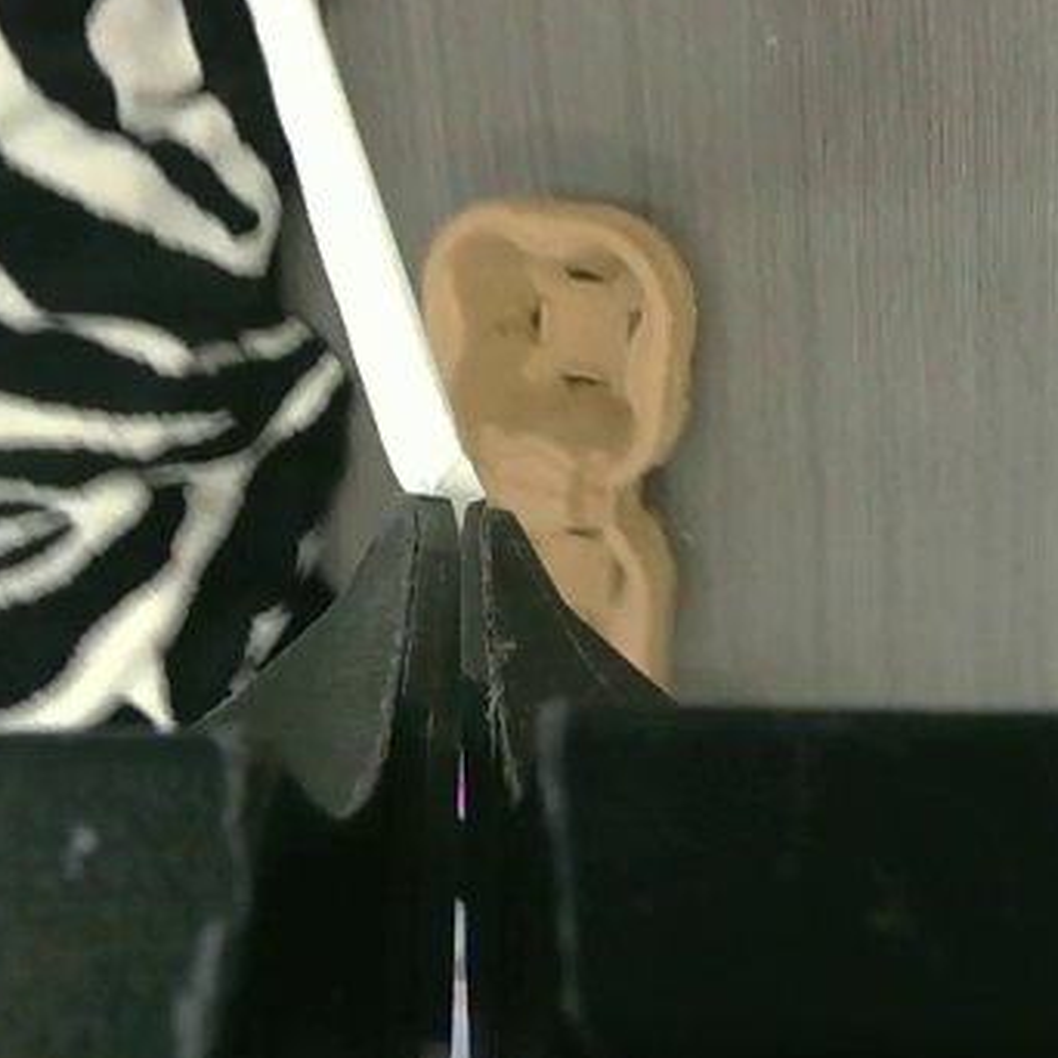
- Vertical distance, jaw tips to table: 335 millimetres.
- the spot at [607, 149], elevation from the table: 0 millimetres.
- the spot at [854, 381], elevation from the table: 0 millimetres.
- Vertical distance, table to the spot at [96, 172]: 120 millimetres.
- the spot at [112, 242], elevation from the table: 115 millimetres.
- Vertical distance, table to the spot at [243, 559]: 77 millimetres.
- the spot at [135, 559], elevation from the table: 121 millimetres.
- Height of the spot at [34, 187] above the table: 138 millimetres.
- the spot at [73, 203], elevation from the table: 128 millimetres.
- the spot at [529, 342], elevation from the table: 27 millimetres.
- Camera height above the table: 452 millimetres.
